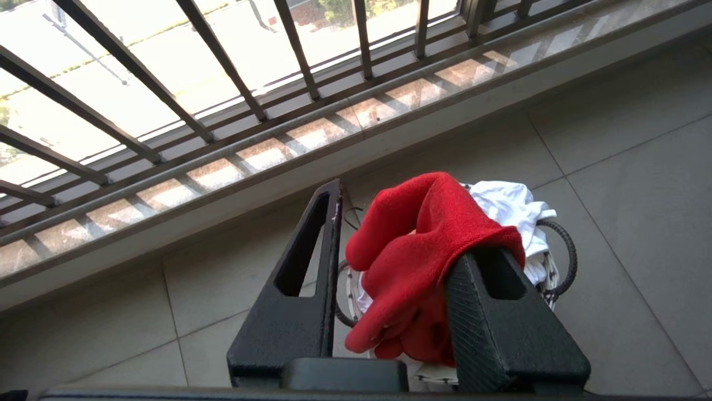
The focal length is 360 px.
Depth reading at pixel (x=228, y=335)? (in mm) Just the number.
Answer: 1060
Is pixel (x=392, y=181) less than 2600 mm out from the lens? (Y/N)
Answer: Y
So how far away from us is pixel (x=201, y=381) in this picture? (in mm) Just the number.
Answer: 1040
